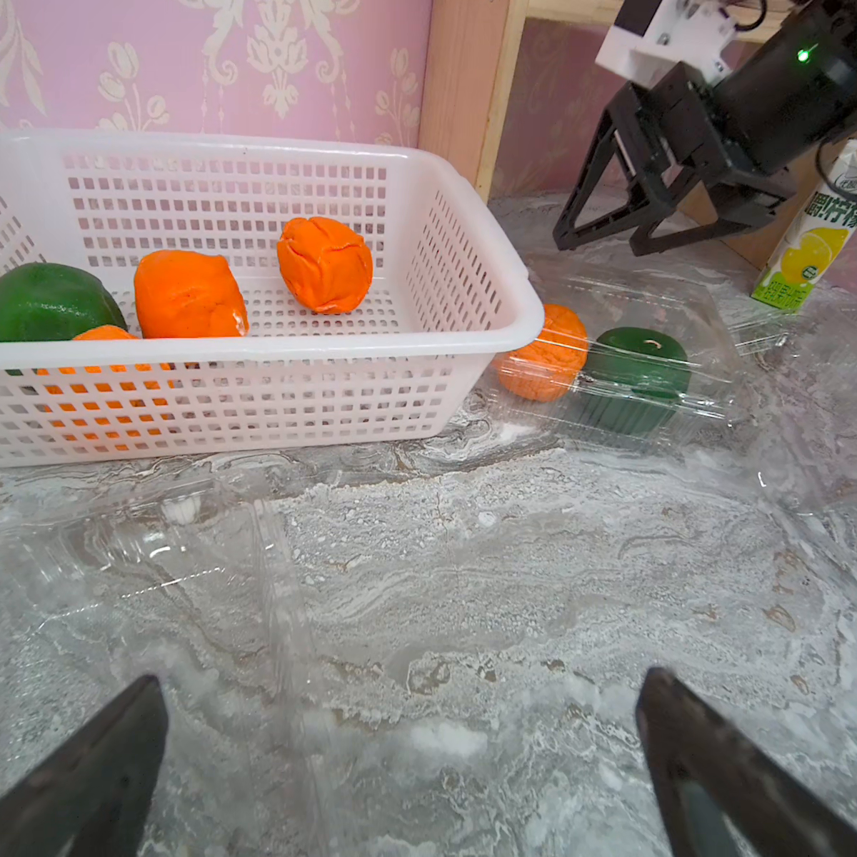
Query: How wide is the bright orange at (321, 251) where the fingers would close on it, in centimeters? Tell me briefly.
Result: About 7.4 centimetres, judging by the image.
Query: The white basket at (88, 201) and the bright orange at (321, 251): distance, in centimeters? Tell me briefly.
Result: Around 18.8 centimetres.
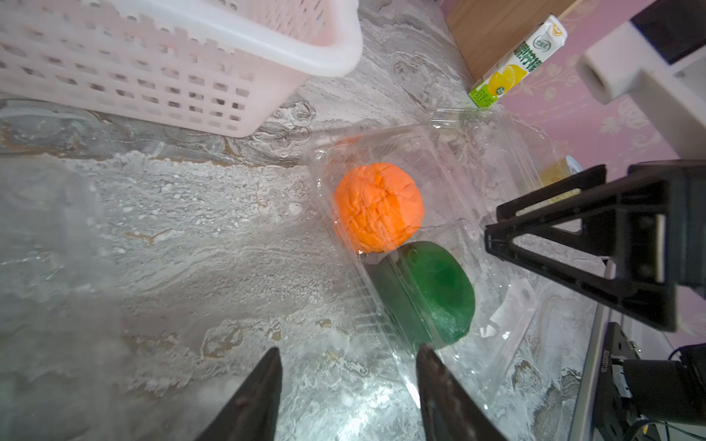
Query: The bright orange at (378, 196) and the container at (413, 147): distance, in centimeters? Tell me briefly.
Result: Around 17.0 centimetres.
